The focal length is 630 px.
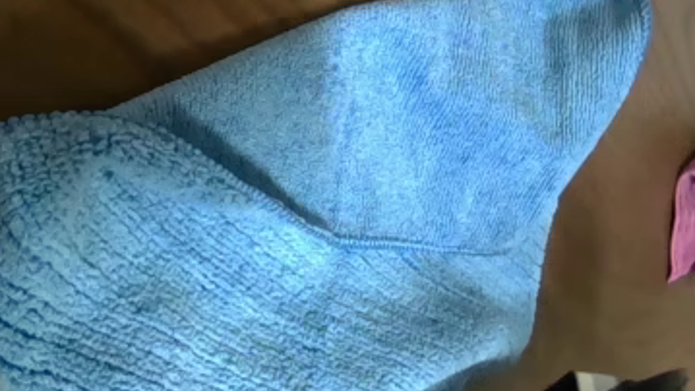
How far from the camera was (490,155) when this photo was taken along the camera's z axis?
0.905 ft

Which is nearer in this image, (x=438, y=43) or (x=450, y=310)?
(x=438, y=43)

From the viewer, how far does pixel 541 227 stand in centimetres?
31.8

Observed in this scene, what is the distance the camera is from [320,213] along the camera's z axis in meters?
0.224

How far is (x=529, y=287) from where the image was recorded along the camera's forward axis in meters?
0.325

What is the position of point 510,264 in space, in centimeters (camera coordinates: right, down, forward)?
(7.8, 3.4, 30.9)

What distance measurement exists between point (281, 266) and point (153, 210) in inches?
2.15

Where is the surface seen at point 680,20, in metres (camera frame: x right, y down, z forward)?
(0.250, -0.131, 0.499)

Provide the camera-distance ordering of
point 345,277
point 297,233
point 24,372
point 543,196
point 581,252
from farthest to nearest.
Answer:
1. point 581,252
2. point 543,196
3. point 345,277
4. point 297,233
5. point 24,372

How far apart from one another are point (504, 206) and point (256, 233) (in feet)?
0.454

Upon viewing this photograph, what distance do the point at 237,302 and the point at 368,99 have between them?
0.292ft

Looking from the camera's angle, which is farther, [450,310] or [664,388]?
[664,388]

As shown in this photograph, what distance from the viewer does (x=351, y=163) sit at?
0.231 meters

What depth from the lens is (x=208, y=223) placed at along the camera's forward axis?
0.181 metres

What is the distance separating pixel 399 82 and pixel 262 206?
0.260ft

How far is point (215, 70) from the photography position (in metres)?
0.190

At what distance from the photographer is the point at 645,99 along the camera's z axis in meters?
0.466

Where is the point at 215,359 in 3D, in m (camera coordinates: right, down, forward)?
(-0.040, 0.049, 0.184)

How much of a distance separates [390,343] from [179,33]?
138 millimetres

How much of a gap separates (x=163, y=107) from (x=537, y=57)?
17.2 cm

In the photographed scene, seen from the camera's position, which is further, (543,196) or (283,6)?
(543,196)

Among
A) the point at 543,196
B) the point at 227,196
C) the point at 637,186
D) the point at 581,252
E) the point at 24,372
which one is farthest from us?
the point at 637,186

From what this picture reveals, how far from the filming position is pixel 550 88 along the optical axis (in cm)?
28.3
